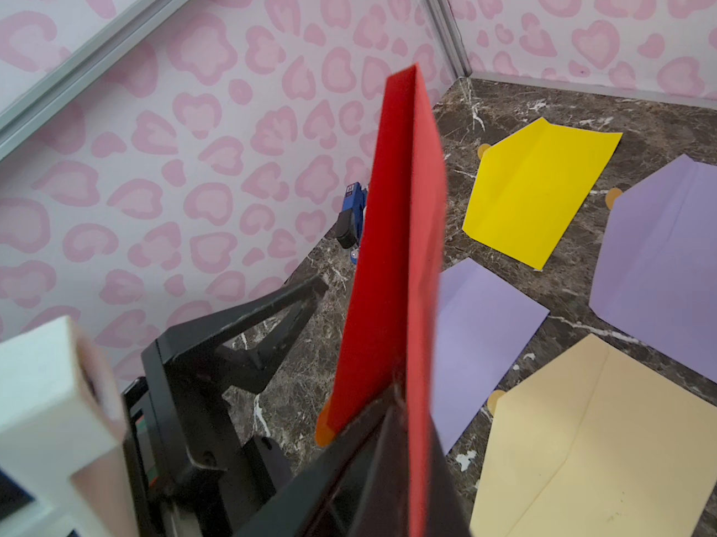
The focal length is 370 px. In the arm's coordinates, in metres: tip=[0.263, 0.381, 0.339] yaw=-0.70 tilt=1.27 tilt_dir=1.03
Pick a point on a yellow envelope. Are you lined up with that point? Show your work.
Yellow envelope: at (606, 446)
Going straight down, the gripper lands at: (407, 428)
Offset right in the image ≈ 0.043 m
Offset up in the image ≈ 0.066 m, ignoring height (the point only appears below the landing spot because of the viewpoint)
Image right, in the arm's axes = (cos(yaw), sin(yaw)) = (cos(-0.70), sin(-0.70)) = (0.765, -0.644)
Image up, in the arm's axes = (-sin(yaw), cos(yaw)) = (0.644, 0.765)
Move = offset right · image right + offset up · image up = 0.043 · (0.765, -0.644) + 0.066 · (0.644, 0.765) = (0.075, 0.023) m
Goal = tip + move = (0.263, 0.381) + (0.075, 0.023) = (0.338, 0.404) m
Length of the move = √(0.075² + 0.023²) = 0.078 m
Lined up (within 0.02 m)? 0.078 ≥ 0.02, so no
